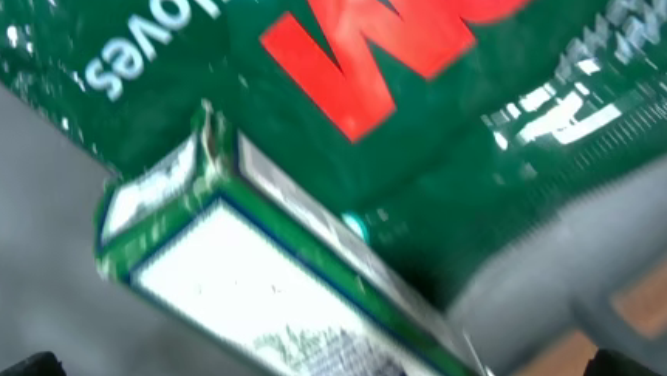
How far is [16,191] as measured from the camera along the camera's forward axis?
0.401ft

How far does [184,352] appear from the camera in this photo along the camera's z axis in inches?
7.03

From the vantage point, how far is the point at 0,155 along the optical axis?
0.116 meters

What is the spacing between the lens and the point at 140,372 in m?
0.180

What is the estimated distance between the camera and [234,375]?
189mm

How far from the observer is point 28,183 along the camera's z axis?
0.399 ft

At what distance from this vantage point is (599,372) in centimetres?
8.7
